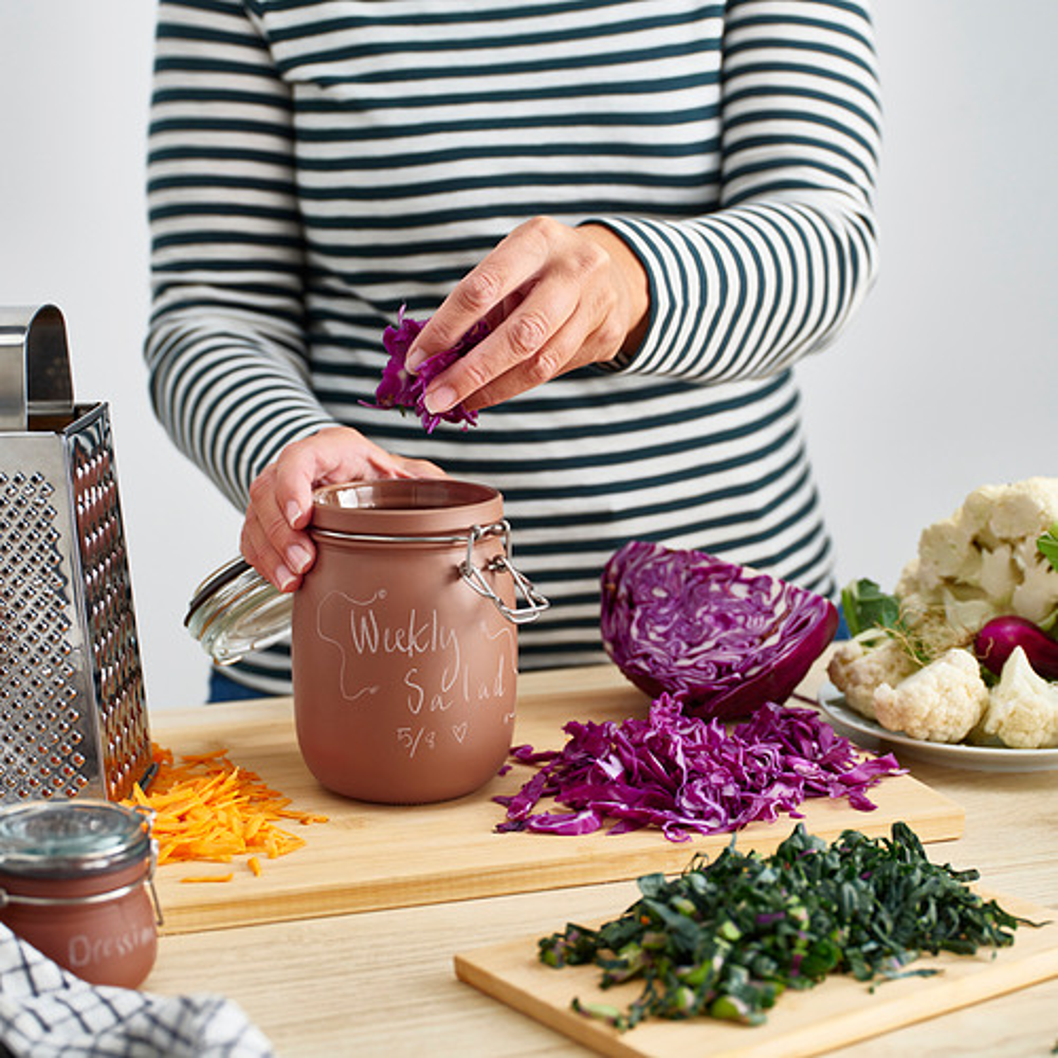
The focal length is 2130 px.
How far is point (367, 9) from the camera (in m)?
1.406
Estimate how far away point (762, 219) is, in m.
1.308
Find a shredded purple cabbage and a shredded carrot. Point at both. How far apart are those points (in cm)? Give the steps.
Shredded purple cabbage: pixel (690, 771), depth ≈ 105.4 cm
Shredded carrot: pixel (216, 813), depth ≈ 104.0 cm
Gap in the image plane ≈ 23.4 cm
Depth gap = 105.4 - 104.0 = 1.4 cm
Straight-line distance = sqrt(gap in the image plane^2 + depth gap^2) = sqrt(23.4^2 + 1.4^2) = 23.4 cm
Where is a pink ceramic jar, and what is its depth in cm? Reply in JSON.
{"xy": [407, 640], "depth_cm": 102.8}
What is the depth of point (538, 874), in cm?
99.0
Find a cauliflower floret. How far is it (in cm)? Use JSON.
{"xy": [936, 699], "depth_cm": 110.4}
